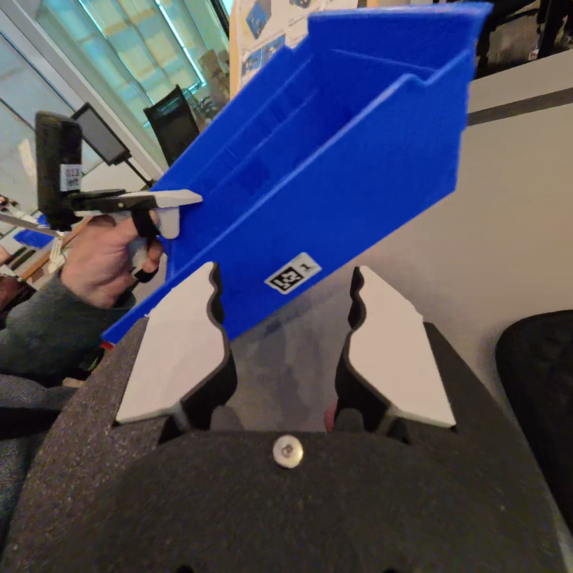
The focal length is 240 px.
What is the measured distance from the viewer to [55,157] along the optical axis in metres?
0.260

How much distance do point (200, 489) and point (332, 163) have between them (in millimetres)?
140

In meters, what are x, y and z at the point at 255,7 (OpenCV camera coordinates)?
(-0.060, -0.549, 0.472)

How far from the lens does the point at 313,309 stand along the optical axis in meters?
0.318

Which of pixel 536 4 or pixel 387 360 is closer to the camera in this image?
pixel 387 360

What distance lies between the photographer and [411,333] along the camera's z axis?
0.272 ft

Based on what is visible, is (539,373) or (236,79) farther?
(236,79)

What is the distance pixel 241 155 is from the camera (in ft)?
0.977

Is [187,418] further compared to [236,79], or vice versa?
[236,79]

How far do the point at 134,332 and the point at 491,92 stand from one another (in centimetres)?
66.5

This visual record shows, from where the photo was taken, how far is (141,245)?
331 millimetres

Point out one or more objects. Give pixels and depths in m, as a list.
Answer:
- black-and-white sticker [291,272]: 0.185 m

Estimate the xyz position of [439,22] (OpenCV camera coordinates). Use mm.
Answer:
(77, -133, 121)

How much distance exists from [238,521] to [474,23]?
7.59 inches

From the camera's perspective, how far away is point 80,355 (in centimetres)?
34.9

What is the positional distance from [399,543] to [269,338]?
0.940ft

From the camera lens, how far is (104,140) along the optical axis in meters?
1.634

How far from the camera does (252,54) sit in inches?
19.57
